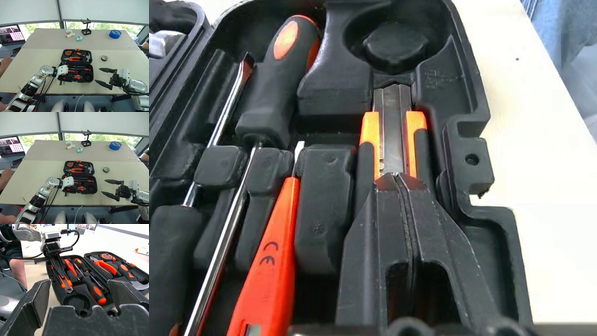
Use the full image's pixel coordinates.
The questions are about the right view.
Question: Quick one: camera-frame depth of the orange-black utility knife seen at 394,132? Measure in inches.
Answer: Estimated at 4.7 inches.

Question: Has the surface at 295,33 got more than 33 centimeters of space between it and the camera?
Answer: No.

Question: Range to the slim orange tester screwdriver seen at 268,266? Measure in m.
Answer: 0.090 meters, roughly.

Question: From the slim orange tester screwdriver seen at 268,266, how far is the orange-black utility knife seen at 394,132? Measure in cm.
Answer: That's roughly 7.0 centimeters.

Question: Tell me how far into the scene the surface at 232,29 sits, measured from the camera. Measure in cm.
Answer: Roughly 16.3 centimeters.

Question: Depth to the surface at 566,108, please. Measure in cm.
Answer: Roughly 14.4 centimeters from the viewpoint.

